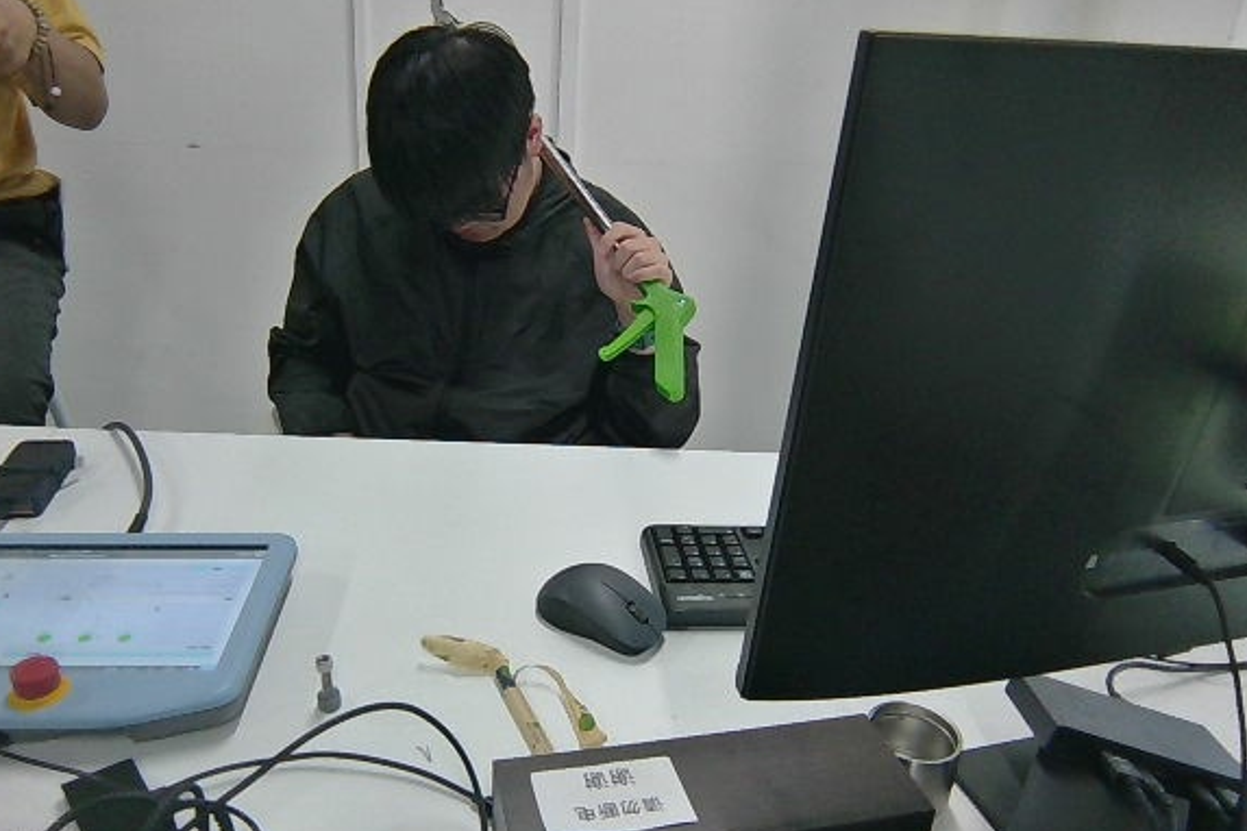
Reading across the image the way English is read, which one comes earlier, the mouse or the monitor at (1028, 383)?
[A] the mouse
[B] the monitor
A
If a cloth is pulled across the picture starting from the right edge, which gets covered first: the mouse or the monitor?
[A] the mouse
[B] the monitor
B
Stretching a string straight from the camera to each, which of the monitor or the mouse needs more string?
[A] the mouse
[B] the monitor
A
